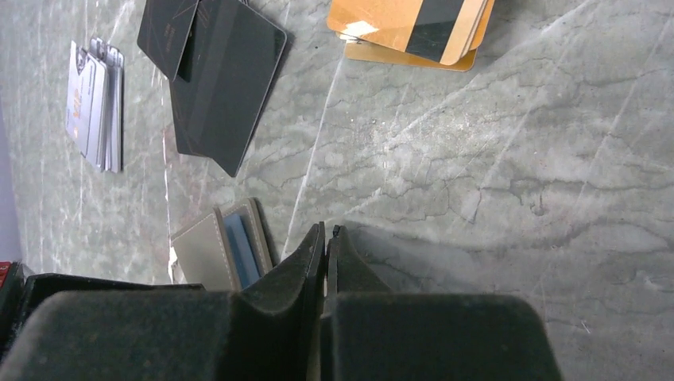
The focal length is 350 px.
How far off is the orange-gold plastic cards at pixel (x=398, y=27) from the hand's fingertips, in mm? Tell me briefly.
About 84 mm straight-line.
How far off is the small taupe-grey leather-like bifold wallet at pixel (x=203, y=252) from the hand's fingertips, in mm? Tell me briefly.
About 86 mm straight-line.
